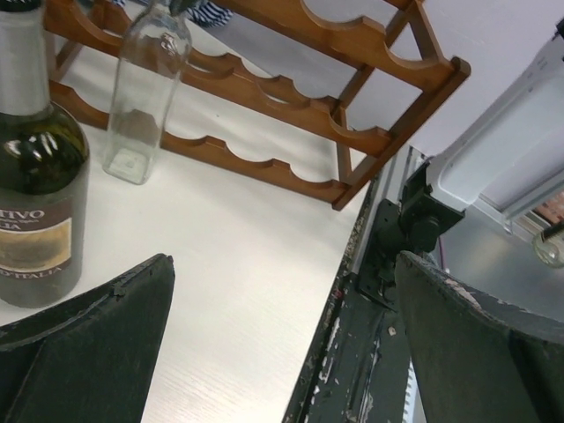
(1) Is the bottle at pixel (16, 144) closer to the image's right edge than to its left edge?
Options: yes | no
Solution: no
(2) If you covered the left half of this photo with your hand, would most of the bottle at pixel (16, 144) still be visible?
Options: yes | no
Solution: no
